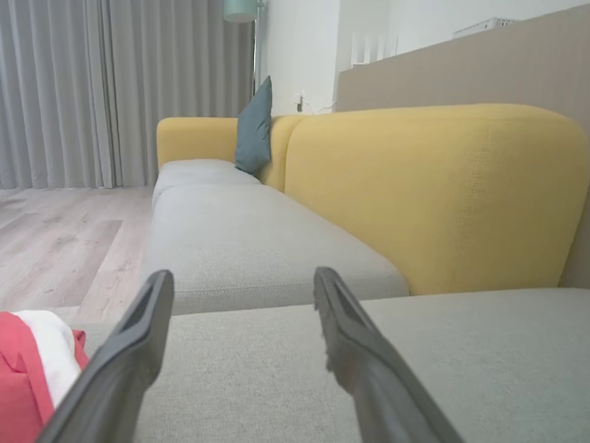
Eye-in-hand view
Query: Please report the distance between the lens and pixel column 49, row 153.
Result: Approx. 317cm
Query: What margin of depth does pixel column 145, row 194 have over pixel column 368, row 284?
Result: Approx. 235cm
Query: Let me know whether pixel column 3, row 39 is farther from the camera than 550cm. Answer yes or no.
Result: No
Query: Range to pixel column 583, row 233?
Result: Approx. 83cm
